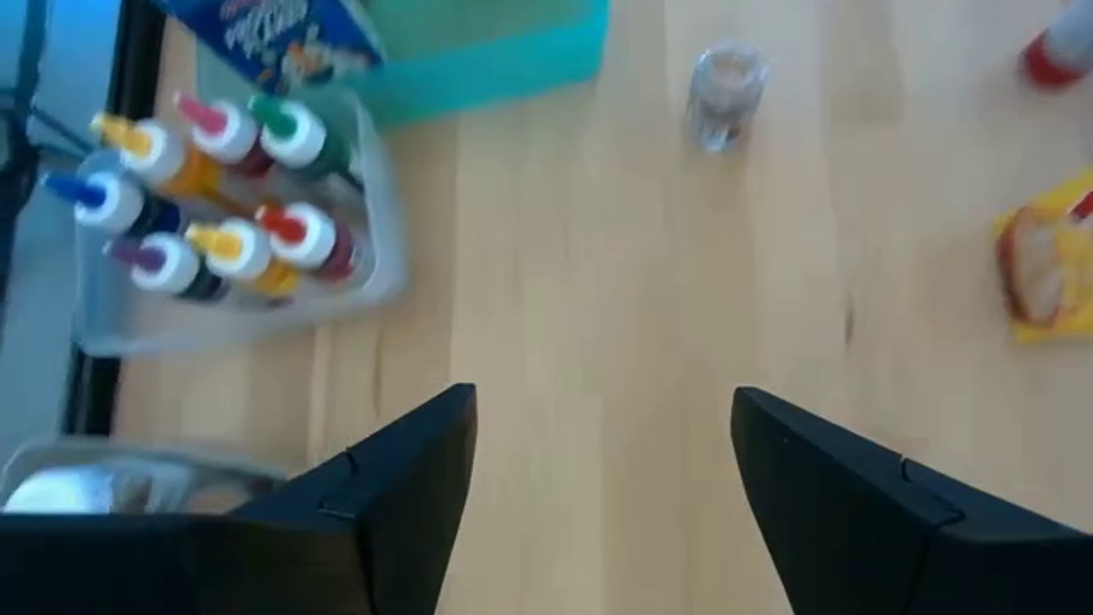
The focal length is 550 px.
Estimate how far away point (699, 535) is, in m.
0.311
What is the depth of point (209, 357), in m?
0.374
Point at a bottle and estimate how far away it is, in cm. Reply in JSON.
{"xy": [120, 210], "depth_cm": 29.1}
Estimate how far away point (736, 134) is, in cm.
33.5
